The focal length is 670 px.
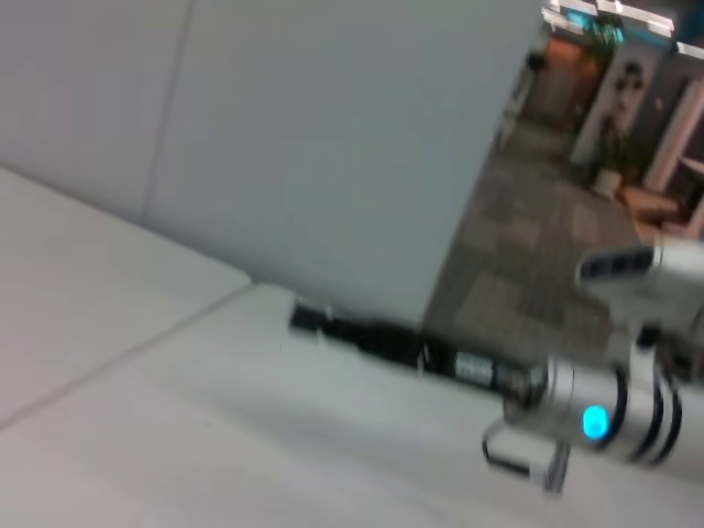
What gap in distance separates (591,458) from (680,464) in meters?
0.241

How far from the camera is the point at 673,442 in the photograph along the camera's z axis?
1.344 feet

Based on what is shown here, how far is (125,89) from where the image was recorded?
832 millimetres

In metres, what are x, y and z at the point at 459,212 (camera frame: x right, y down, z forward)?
(0.131, -0.062, 0.766)

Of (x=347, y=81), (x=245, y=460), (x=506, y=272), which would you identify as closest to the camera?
(x=245, y=460)

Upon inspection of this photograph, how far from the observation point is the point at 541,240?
3.850 metres

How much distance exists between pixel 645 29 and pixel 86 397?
17.111ft

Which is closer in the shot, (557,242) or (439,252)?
(439,252)

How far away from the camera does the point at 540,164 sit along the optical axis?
17.576 feet

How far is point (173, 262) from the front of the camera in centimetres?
78.9

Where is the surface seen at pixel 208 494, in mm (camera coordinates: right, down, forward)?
(-91, 153, 454)

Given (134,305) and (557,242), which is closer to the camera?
(134,305)

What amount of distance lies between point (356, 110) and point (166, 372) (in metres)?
0.367

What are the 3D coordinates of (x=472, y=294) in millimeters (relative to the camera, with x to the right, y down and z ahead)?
(518, 110, 2710)

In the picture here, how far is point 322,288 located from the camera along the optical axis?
837 mm

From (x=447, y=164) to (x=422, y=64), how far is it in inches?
4.39

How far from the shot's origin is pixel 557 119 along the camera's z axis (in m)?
5.252

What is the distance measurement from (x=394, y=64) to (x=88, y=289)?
0.400 metres

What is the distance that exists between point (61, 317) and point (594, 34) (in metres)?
5.162

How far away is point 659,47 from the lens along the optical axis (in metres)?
4.821

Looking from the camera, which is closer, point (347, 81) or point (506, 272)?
point (347, 81)

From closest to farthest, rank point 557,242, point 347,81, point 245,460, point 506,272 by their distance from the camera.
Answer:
point 245,460, point 347,81, point 506,272, point 557,242

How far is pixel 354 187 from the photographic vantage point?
789mm
